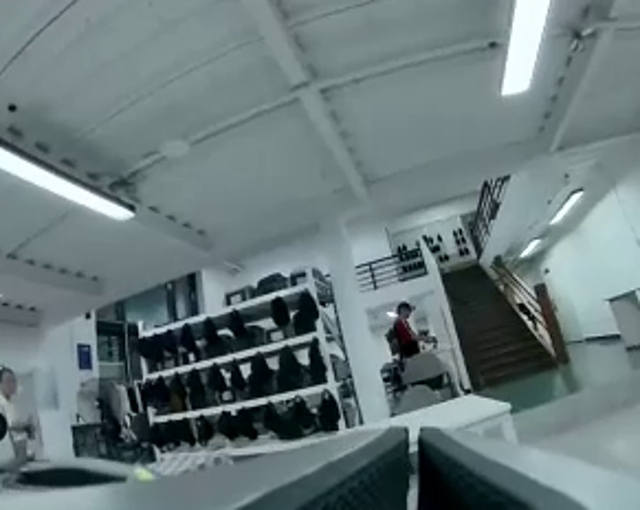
Of the spot at pixel (434,82) and the spot at pixel (309,165), the one with the larger depth is the spot at pixel (309,165).
From the viewpoint of this photo, the spot at pixel (577,403) is 2.3 m away.
The spot at pixel (249,414) is at a depth of 2.8 m.
The spot at pixel (553,407) has a depth from the camera of 2.4 m.
In camera coordinates, the spot at pixel (542,84) has a depth of 2.3 m.
The distance of the spot at pixel (553,407) from the spot at pixel (542,84) is about 3.0 m.
